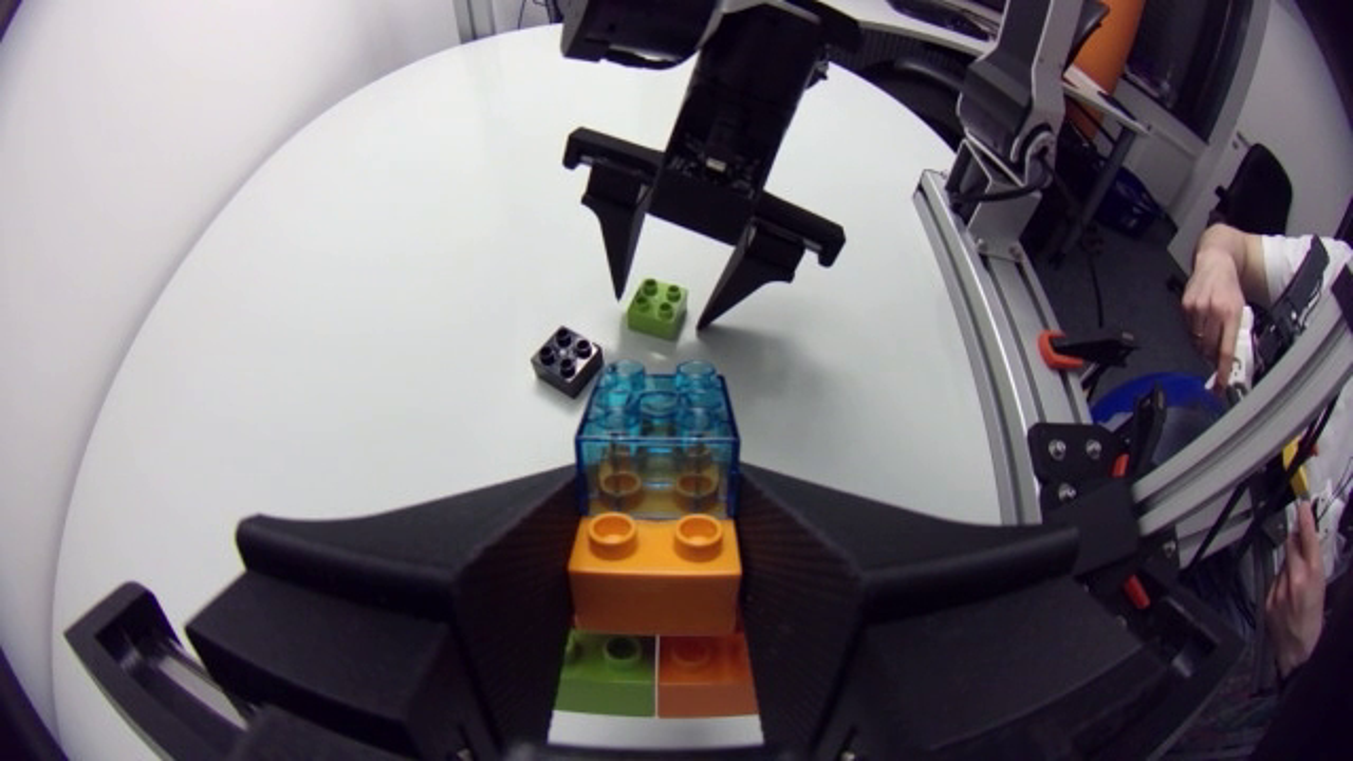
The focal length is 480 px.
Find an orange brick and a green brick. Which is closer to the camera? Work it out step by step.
Orange brick: at (656, 569), depth ≈ 8.2 cm
Green brick: at (656, 313), depth ≈ 30.4 cm
Depths: 8.2 < 30.4
Closer: orange brick
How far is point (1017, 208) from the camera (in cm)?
29.6
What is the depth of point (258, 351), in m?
0.307
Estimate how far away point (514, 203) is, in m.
0.402
